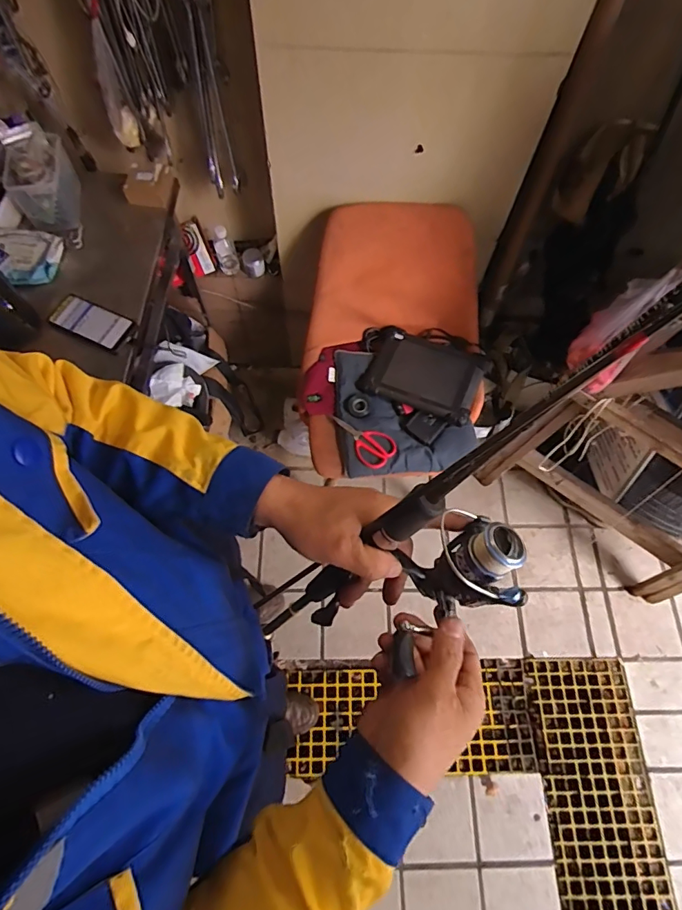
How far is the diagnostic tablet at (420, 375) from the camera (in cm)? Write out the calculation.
Opposite edges: (370, 345), (480, 384)
Actual size across the line of sight: about 30.9 cm
Size in pixels = sqrt((480 - 370)^2 + (384 - 345)^2) = 117 px
Focal length: about 470 px
Depth = focal length * actual size / size in pixels = 470 * 30.9 / 117 = 124.1 cm
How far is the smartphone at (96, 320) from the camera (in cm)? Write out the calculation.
Opposite edges: (57, 307), (126, 338)
Actual size across the line of sight: about 14.8 cm
Size in pixels = sqrt((126 - 57)^2 + (338 - 307)^2) = 76 px
Depth = focal length * actual size / size in pixels = 470 * 14.8 / 76 = 91.5 cm
